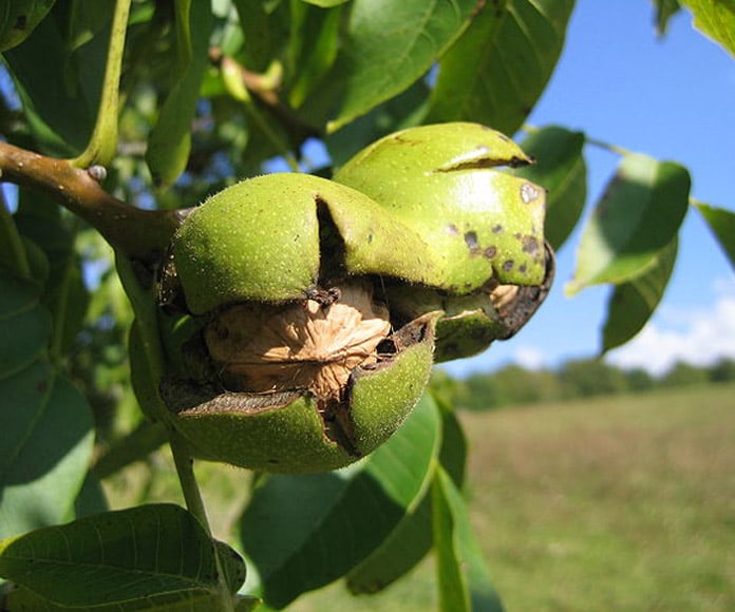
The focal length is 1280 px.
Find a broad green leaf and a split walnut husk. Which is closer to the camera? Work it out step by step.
Broad green leaf: pixel (338, 511), depth ~ 31.3 cm
Split walnut husk: pixel (303, 381), depth ~ 22.3 cm
Depths: 22.3 < 31.3
Closer: split walnut husk
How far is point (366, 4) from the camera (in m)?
0.290
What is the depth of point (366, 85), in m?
0.293
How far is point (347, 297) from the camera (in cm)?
22.8
